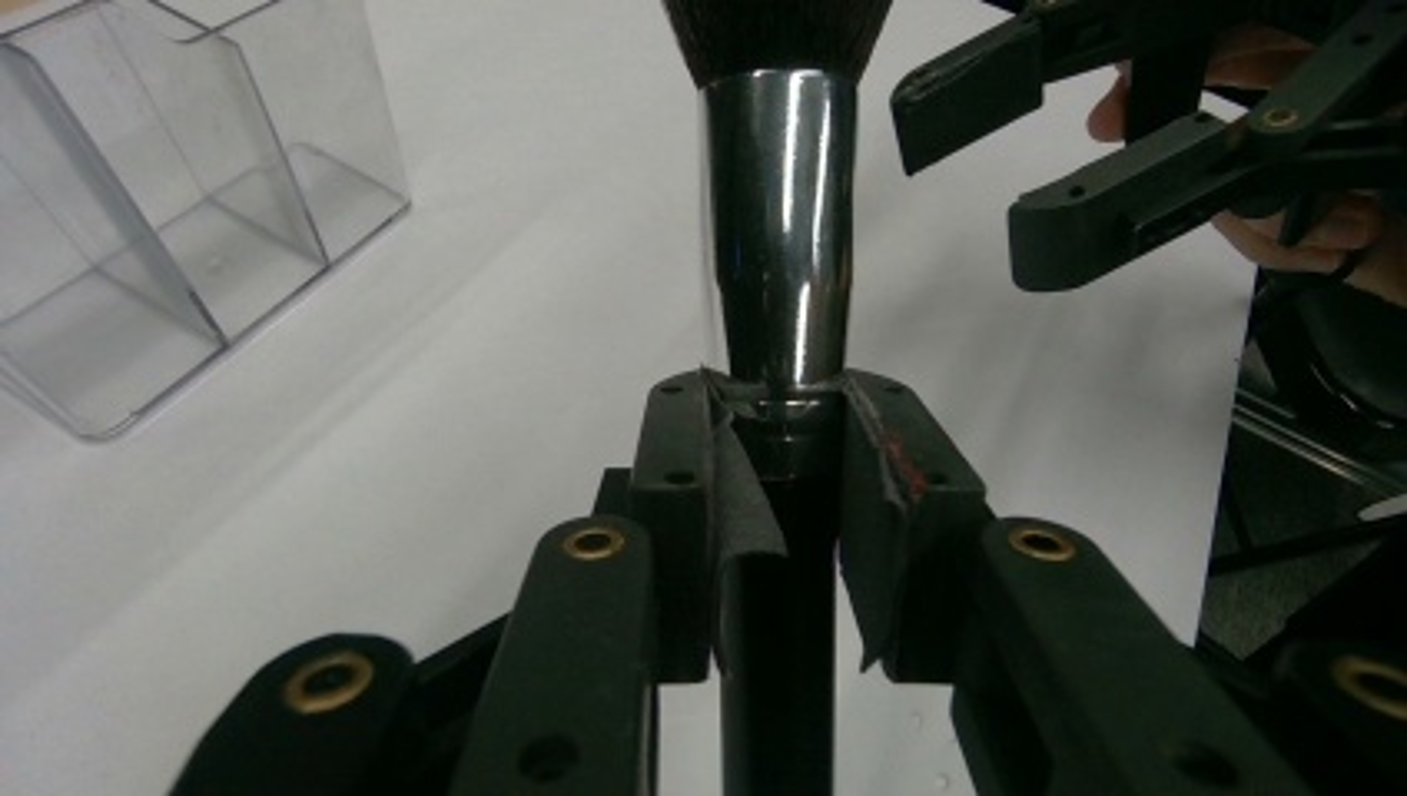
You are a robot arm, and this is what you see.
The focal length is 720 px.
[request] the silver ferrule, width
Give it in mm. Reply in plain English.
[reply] From the image, the width of the silver ferrule is estimated at 17 mm.
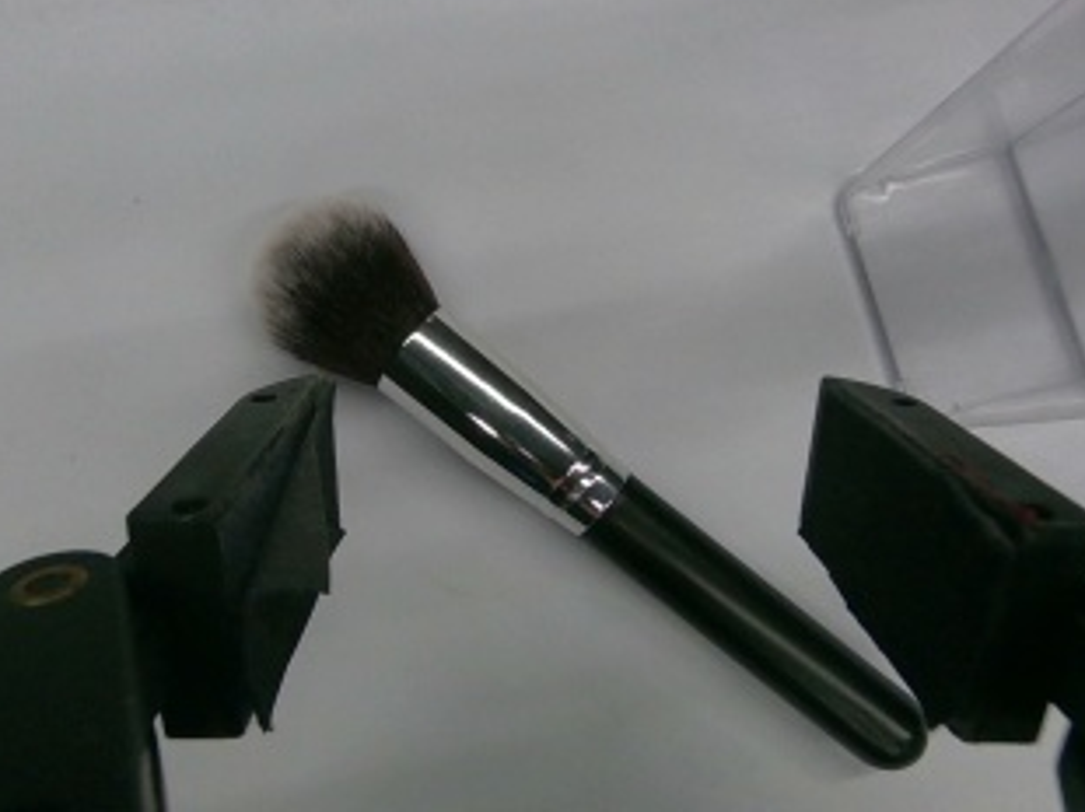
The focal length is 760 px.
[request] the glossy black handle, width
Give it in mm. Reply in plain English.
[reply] From the image, the width of the glossy black handle is estimated at 15 mm.
